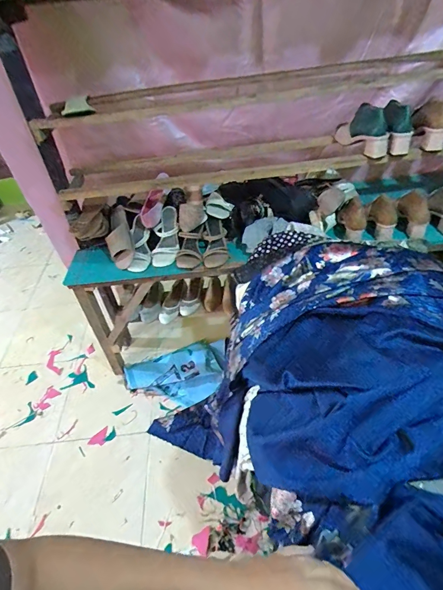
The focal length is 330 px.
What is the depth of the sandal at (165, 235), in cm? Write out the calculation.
Edge pixels: (170, 206), (163, 267)
Actual span ≈ 21.6 cm
Apparent span = √((170 - 163)² + (267 - 206)²) = 61 px
Distance from the camera = focal length × actual span / apparent span = 330 × 21.6 / 61 = 116.9 cm
